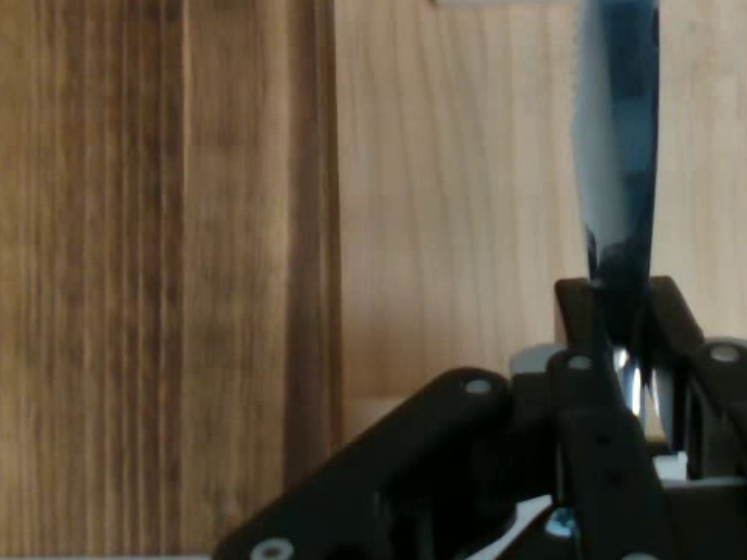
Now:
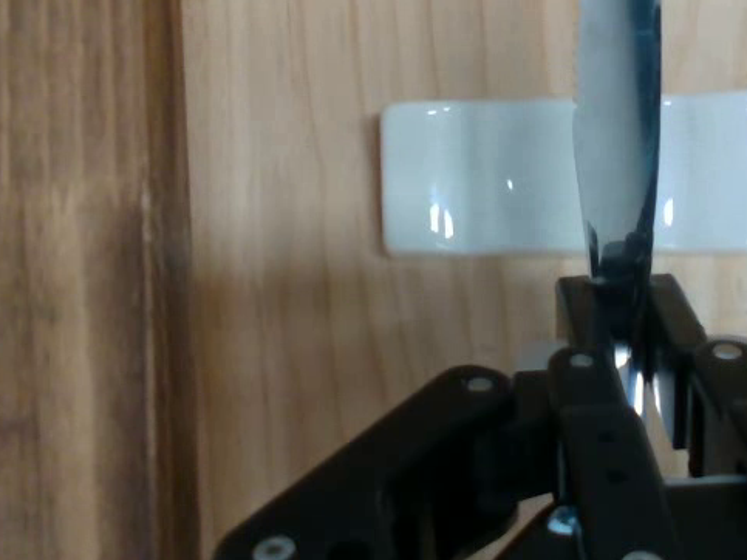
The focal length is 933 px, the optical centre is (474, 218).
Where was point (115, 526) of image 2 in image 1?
[296, 46]
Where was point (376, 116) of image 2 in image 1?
out of view
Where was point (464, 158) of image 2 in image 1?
out of view
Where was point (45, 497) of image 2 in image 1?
[258, 33]
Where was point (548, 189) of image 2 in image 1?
out of view
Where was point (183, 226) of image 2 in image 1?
out of view
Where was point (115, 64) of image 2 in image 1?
out of view
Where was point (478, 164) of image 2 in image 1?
out of view
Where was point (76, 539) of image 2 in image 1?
[275, 53]
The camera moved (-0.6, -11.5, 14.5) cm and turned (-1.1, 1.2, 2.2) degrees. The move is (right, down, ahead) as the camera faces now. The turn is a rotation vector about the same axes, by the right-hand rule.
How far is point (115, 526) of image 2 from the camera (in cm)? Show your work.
Match in image 1: (296, 46)
Lens distortion: small
Without the rotation = (296, 46) rotated by (1.1, -1.2, -2.2) degrees = (268, 34)
Parallax in y = 34 - 526 = -492 px
Pixels from centre = 34 - 218 = -184 px
Depth = (focal length · move down - pixels from centre · move ahead) / parallax = (933 · (-11.5) - (-184) · 14.5) / (-492) = (-10729.5 - (-2668)) / (-492) = -8061.5 / (-492) = 16.4 cm
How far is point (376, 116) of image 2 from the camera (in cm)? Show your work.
Match in image 1: out of view, so can't triangulate
Estimated depth ≈ 27.9 cm
